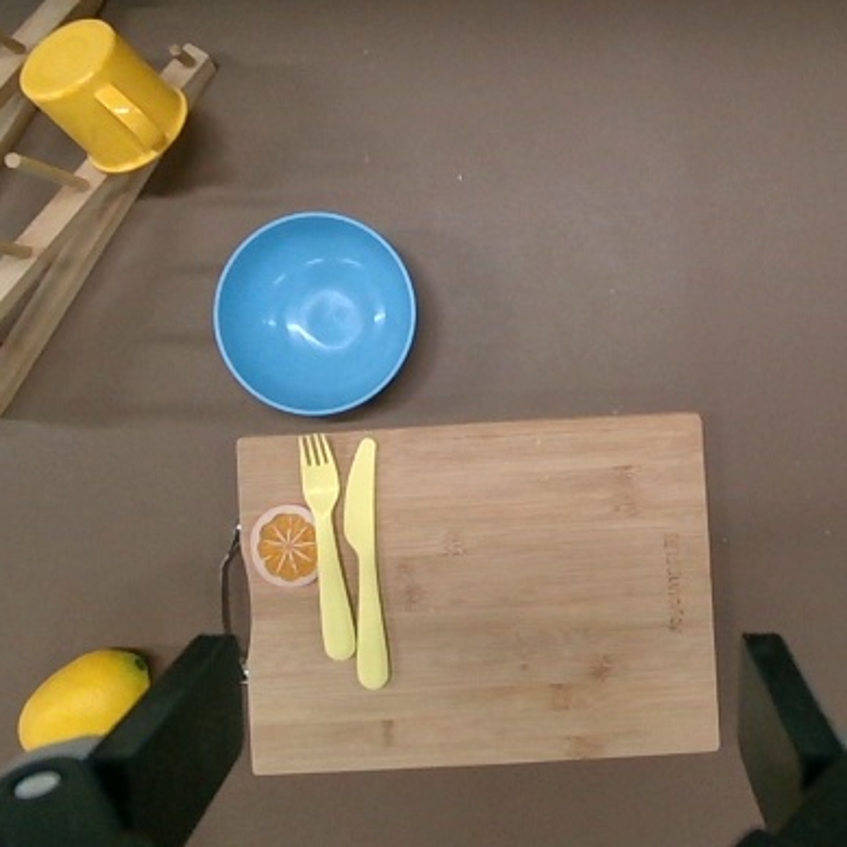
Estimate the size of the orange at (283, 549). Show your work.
Actual size ~ 5.5 cm
Opposite edges: (283, 506), (283, 584)
Size in the image = 584 - 506 = 78 px
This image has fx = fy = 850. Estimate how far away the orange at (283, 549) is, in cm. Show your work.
Distance from the camera = focal length * actual size / size in the image = 850 * 5.5 / 78 = 59.9 cm
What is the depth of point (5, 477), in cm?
61.1
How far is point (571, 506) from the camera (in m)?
0.592
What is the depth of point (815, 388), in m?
0.610
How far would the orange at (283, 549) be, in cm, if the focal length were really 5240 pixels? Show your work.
Distance from the camera = focal length * actual size / size in the image = 5240 * 5.5 / 78 = 369.5 cm
